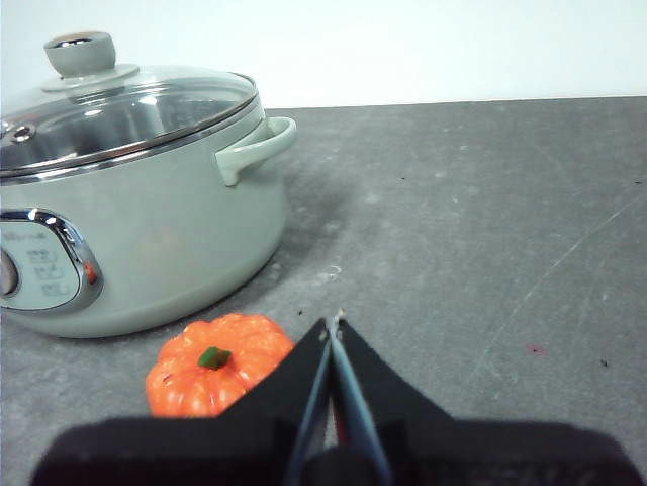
Distance from camera to the pumpkin at x=214, y=362: does it exceed 100 mm? Write 1 for yes and 0 for no.
1
How far is the pot at x=143, y=244 to the pumpkin at x=214, y=362 in millimeters?
102 mm
Can you see whether the pot at x=143, y=244 or the spot at x=463, y=155 is farther from the camera?
The spot at x=463, y=155
When you look at this picture and think about how far things are from the camera, which would you say is nearer, the spot at x=595, y=387 or the spot at x=505, y=262?
The spot at x=595, y=387
I'd like to know the distance between the spot at x=505, y=262 and the spot at x=629, y=444. Measure in millimeters.
158 mm
what is the distance from camera to the spot at x=353, y=152 minus the distance to the spot at x=629, y=444
Measure in millimeters.
381 mm
